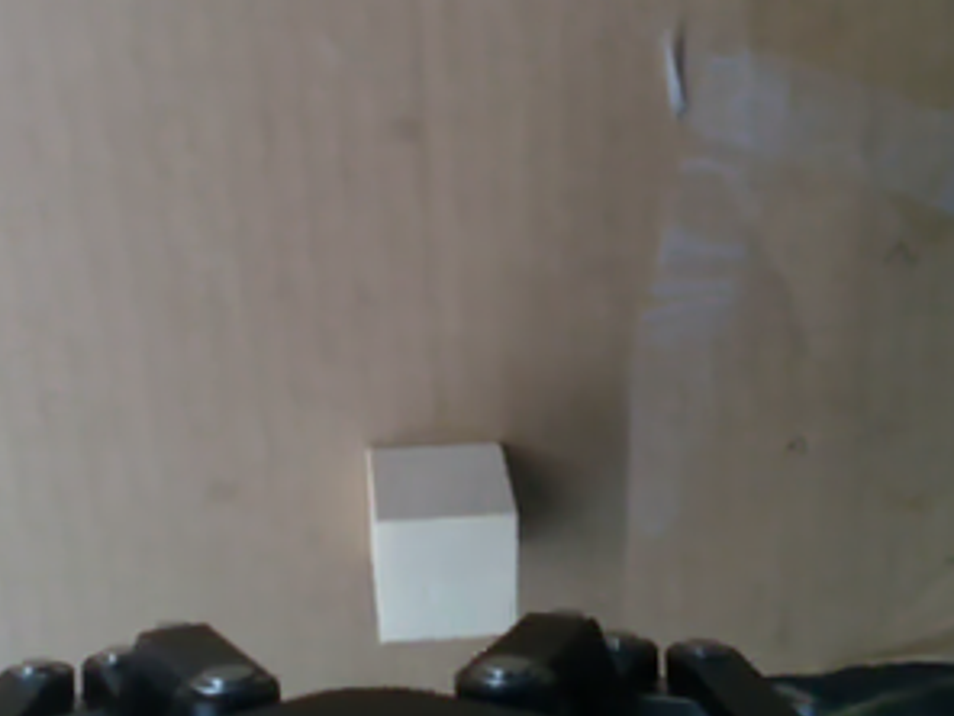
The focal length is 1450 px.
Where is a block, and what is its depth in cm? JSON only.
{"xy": [443, 520], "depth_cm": 30.2}
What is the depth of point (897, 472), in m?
0.338
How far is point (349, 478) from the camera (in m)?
0.330
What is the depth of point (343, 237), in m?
0.308
